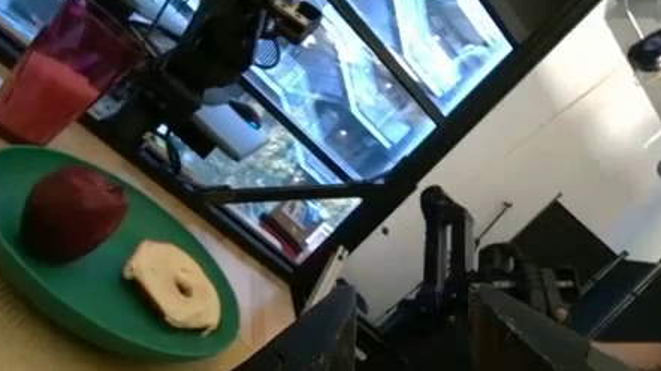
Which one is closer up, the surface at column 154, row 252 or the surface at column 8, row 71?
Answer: The surface at column 154, row 252, I think.
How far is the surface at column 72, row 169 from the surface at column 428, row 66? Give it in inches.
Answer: Just about 135.3 inches.
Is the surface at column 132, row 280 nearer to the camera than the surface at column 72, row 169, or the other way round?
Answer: The surface at column 72, row 169 is in front.
